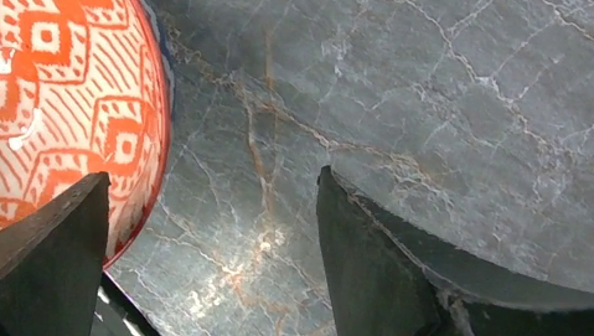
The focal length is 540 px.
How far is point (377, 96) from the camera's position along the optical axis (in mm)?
199

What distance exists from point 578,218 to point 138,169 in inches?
5.99

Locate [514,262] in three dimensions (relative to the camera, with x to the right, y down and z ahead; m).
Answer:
(0.076, 0.033, 0.208)

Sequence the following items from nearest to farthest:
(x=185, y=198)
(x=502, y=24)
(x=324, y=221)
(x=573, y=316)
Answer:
(x=573, y=316) → (x=324, y=221) → (x=502, y=24) → (x=185, y=198)

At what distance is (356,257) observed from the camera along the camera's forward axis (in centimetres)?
11.0

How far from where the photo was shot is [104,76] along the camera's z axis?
161 millimetres

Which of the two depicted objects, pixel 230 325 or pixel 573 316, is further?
pixel 230 325

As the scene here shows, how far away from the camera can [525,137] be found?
19.8 centimetres

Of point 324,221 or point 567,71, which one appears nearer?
point 324,221

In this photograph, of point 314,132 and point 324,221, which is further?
point 314,132

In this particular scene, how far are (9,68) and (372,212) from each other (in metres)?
0.130

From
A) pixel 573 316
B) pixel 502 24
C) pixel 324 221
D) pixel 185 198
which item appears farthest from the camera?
pixel 185 198

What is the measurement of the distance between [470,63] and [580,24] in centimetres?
3.6

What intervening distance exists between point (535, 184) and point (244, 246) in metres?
0.107

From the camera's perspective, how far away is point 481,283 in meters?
0.080

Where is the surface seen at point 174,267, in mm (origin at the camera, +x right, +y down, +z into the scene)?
(-51, 41, 218)

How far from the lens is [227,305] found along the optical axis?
0.721 feet

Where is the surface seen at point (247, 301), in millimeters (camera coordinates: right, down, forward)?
(-21, 53, 219)

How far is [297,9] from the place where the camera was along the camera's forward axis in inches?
7.65

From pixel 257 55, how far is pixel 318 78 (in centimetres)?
2.4

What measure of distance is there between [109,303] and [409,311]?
175 millimetres

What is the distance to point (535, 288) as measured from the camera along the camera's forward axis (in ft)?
0.256

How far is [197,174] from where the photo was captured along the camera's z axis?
210 mm
